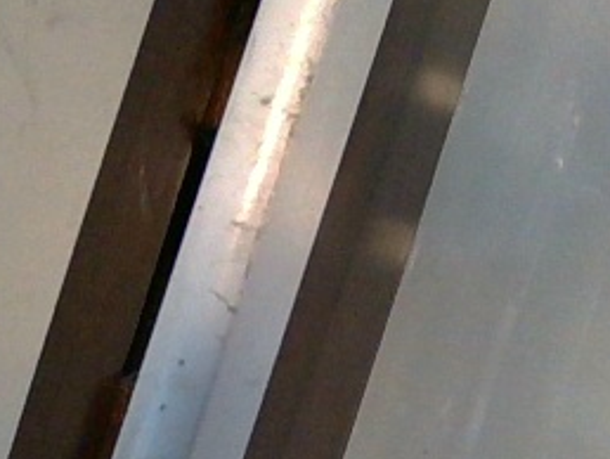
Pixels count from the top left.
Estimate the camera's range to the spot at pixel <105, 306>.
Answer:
Estimated at 12.2 cm.
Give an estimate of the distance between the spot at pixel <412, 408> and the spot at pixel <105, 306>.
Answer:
Close to 14.3 cm.
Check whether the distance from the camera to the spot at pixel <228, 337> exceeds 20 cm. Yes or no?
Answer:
no
